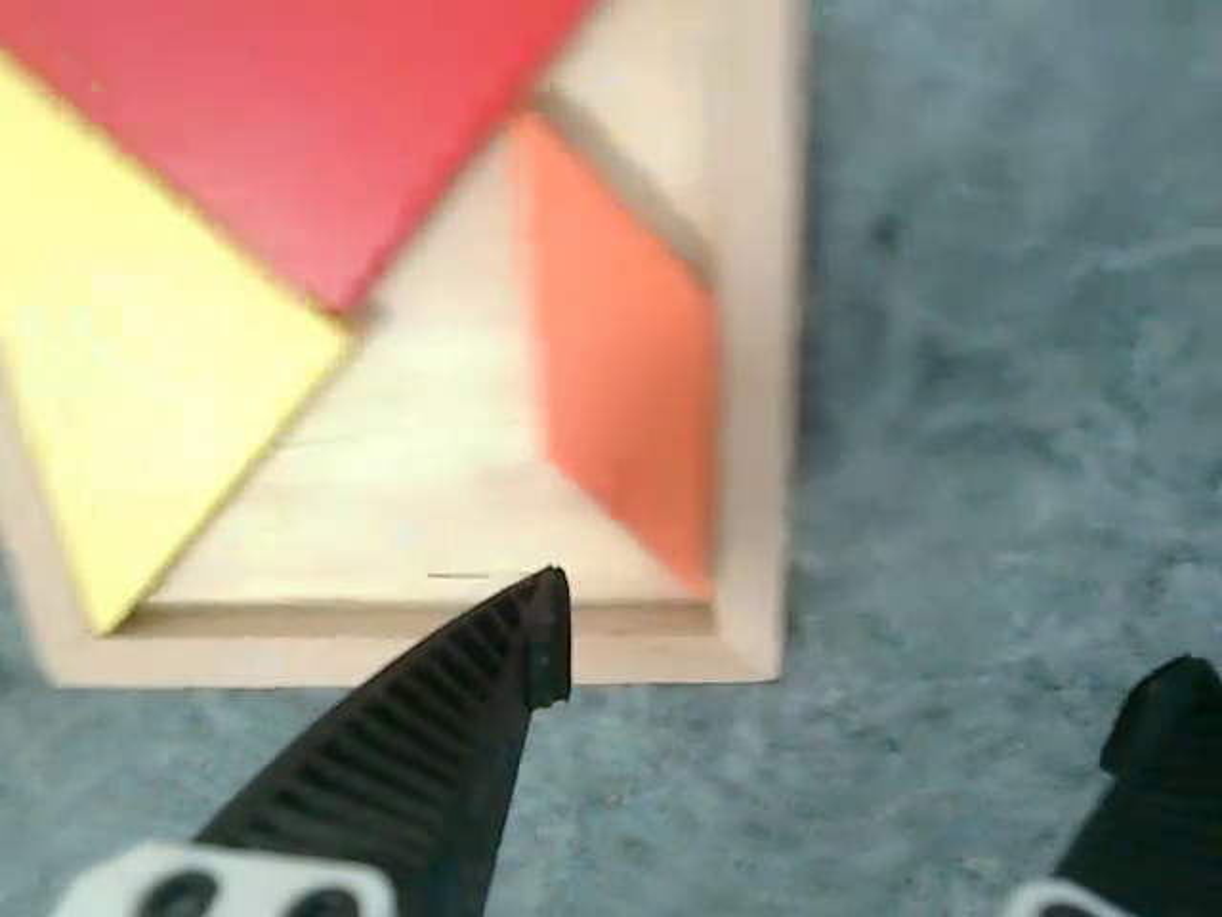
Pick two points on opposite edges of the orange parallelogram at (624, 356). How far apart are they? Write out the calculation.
True size ≈ 2.7 cm
Endpoints: (538, 360), (717, 353)
Size in pixels = √((717 - 538)² + (360 - 353)²) = 179 px
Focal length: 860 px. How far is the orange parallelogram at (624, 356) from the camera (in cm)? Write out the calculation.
Depth = focal length · true size / size in pixels = 860 · 2.7 / 179 = 13.0 cm
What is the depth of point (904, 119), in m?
0.12
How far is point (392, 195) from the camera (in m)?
0.12
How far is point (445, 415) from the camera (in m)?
0.14
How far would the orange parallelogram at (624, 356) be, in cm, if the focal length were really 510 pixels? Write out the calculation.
Depth = focal length · true size / size in pixels = 510 · 2.7 / 179 = 7.7 cm
